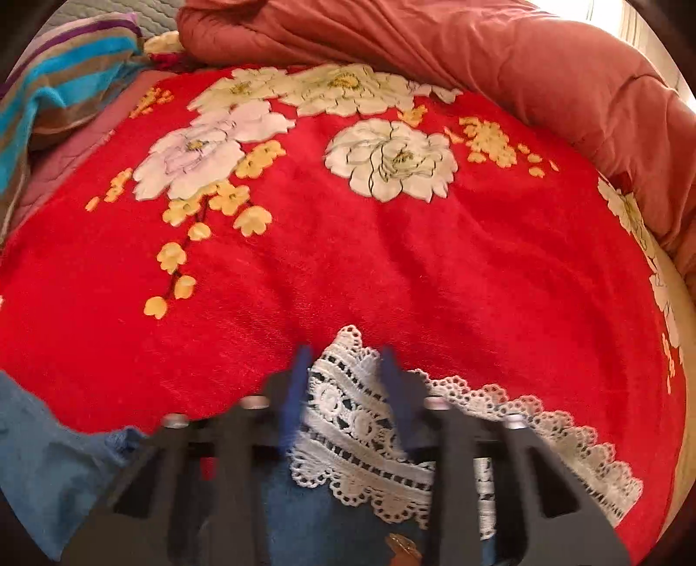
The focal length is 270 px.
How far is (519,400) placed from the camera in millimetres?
105

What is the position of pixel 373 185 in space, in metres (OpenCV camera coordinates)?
(0.019, -0.068, 0.170)

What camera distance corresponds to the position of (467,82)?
0.245m

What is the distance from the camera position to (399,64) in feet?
0.862

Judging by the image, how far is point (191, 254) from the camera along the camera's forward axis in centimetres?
13.8

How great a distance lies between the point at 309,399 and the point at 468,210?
0.502 ft

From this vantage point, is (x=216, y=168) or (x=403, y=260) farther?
(x=216, y=168)

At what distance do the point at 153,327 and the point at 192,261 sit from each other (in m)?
0.044

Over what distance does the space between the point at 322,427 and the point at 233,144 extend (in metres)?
0.221

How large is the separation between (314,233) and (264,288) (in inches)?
1.69

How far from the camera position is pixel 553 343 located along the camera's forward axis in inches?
4.72

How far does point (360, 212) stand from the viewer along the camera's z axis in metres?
0.158

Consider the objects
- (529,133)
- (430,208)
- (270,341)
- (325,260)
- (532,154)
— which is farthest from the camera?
(529,133)

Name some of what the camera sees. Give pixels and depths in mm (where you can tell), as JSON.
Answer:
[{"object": "rumpled coral quilt", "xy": [500, 57]}, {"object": "striped cloth", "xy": [52, 83]}, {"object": "red blanket", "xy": [392, 270], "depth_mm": 141}]

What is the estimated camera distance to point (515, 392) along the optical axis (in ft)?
0.353

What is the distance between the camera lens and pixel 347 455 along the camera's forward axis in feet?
0.294

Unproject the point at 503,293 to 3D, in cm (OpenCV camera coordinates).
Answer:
(9.2, 0.4, 13.6)

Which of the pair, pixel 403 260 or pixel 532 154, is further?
pixel 532 154
